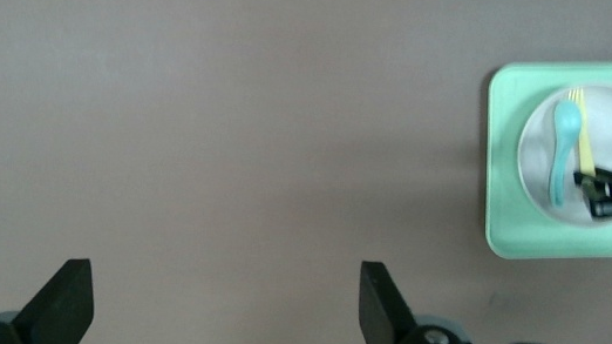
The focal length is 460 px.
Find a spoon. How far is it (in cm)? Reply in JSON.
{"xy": [568, 114], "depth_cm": 60.2}
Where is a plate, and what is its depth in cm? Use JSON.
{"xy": [604, 99], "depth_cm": 61.3}
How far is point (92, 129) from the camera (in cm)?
61.9
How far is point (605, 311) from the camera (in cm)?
64.4
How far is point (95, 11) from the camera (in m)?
0.61
